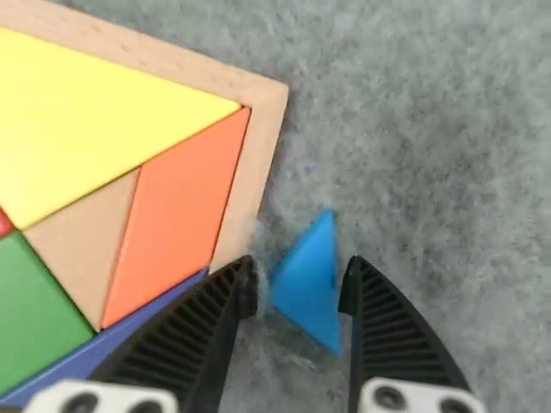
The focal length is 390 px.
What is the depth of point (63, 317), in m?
0.108
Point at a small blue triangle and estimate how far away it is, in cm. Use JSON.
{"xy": [306, 275], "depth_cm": 12.5}
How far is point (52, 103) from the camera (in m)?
0.106
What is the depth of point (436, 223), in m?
0.146
